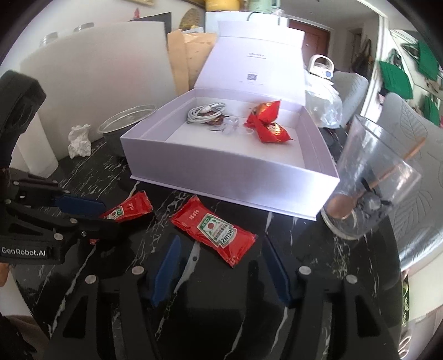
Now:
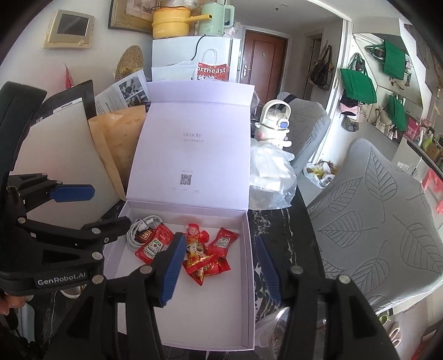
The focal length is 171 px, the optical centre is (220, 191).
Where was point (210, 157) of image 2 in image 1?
[272, 67]
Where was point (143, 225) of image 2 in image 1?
[207, 107]
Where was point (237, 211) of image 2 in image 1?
[296, 104]
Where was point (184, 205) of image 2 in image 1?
[249, 92]
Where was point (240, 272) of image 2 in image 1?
[301, 152]
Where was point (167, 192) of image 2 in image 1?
[234, 83]
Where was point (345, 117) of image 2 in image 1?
[384, 109]
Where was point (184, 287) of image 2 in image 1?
[245, 150]
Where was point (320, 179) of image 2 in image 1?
hidden
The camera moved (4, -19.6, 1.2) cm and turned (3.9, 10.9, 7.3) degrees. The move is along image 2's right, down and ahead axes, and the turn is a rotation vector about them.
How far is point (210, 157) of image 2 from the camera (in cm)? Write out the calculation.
Same point in image 1: (272, 67)
Lens distortion: too large to triangulate
Estimated depth ≈ 30.6 cm
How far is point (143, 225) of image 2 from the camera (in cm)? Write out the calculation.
Same point in image 1: (207, 107)
Lens distortion: too large to triangulate
Estimated depth ≈ 28.7 cm
